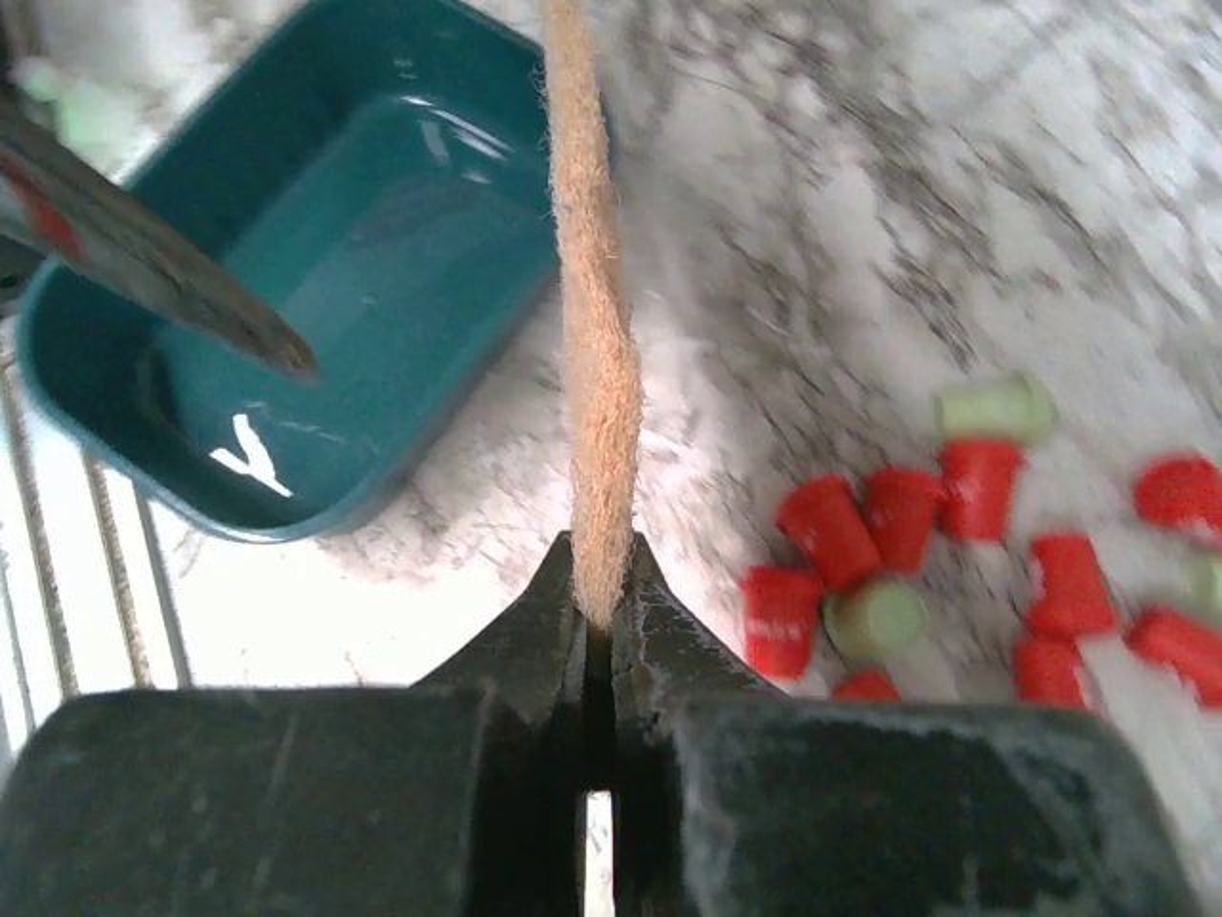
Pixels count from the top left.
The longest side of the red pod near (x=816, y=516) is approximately 45 mm.
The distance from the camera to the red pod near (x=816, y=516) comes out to 310 mm.
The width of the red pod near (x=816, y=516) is 27 mm.
